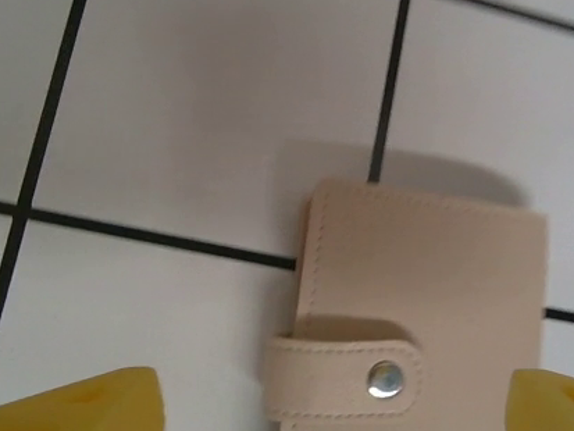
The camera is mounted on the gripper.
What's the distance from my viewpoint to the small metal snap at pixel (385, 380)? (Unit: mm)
About 148 mm from the camera.
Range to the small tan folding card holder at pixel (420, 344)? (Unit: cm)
Roughly 15.7 cm from the viewpoint.
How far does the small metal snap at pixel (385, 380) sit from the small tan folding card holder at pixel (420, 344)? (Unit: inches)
Around 0.7 in.
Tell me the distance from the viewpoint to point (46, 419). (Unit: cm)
Looks like 7.6 cm.
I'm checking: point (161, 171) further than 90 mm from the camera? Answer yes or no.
yes
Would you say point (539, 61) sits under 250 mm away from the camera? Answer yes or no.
yes
